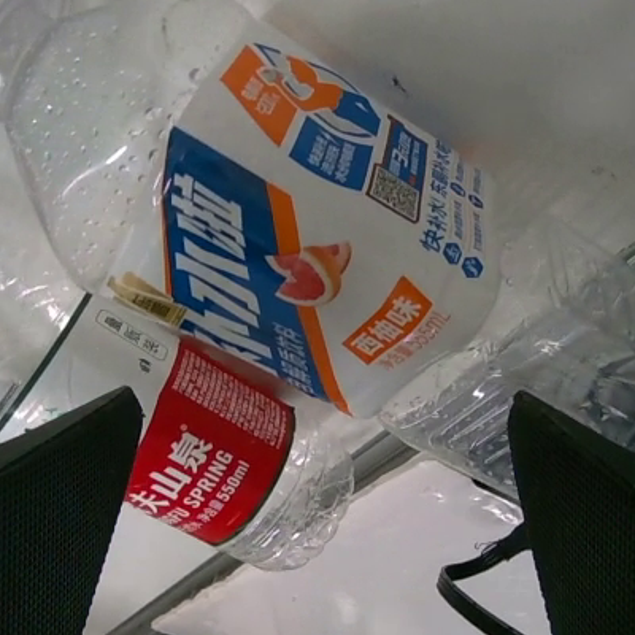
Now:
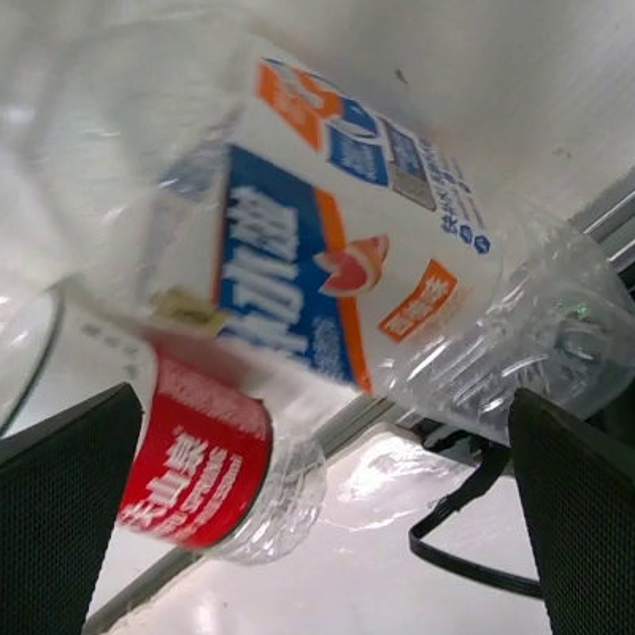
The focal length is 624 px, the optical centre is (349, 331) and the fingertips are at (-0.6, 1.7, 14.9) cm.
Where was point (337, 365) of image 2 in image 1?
[307, 378]
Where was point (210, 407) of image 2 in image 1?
[225, 408]
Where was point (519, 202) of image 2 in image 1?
[555, 225]
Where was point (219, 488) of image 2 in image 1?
[223, 489]
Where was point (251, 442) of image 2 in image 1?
[264, 449]
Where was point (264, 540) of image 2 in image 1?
[273, 547]
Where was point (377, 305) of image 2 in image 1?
[340, 319]
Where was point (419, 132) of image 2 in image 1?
[443, 136]
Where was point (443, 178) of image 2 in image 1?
[448, 189]
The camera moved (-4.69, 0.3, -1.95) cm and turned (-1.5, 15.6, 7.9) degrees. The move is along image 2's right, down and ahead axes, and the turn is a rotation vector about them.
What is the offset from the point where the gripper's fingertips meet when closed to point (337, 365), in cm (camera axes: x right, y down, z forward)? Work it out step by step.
In image 1: (307, 378)
Lens distortion: small
Without the rotation = (307, 378) rotated by (1.5, -15.6, -7.9) degrees = (136, 382)
Parallax in x = 136 − 337 = -201 px
Pixels from centre = 136 − 349 = -213 px
Depth = (focal length × move right − pixels from centre × move ahead) ÷ parallax = (624 × (-4.69) − (-213) × (-1.95)) ÷ (-201) = (-2926.56 − 415.35) ÷ (-201) = -3341.91 ÷ (-201) = 16.6 cm
Right of the camera = (x − centre x) × depth ÷ focal length = (337 − 349) × 16.6 ÷ 624 = -0.3 cm
Down from the camera = (y − centre y) × depth ÷ focal length = (365 − 331) × 16.6 ÷ 624 = 0.9 cm
From the fingertips = (right, down, depth) − fingertips = (-0.3, 0.9, 16.6) − (-0.6, 1.7, 14.9) = (0.3, -0.8, 1.7) cm
Is that point where the fingertips would close? no
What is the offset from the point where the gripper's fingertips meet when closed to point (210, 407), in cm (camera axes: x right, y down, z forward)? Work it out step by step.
In image 1: (225, 408)
Lens distortion: small
Without the rotation = (225, 408) rotated by (1.5, -15.6, -7.9) degrees = (47, 428)
Parallax in x = 47 − 210 = -163 px
Pixels from centre = 47 − 349 = -302 px
Depth = (focal length × move right − pixels from centre × move ahead) ÷ parallax = (624 × (-4.69) − (-302) × (-1.95)) ÷ (-163) = (-2926.56 − 588.9) ÷ (-163) = -3515.46 ÷ (-163) = 21.6 cm
Right of the camera = (x − centre x) × depth ÷ focal length = (210 − 349) × 21.6 ÷ 624 = -4.8 cm
Down from the camera = (y − centre y) × depth ÷ focal length = (407 − 331) × 21.6 ÷ 624 = 2.6 cm
From the fingertips = (right, down, depth) − fingertips = (-4.8, 2.6, 21.6) − (-0.6, 1.7, 14.9) = (-4.2, 0.9, 6.7) cm
Is that point where the fingertips would close? no
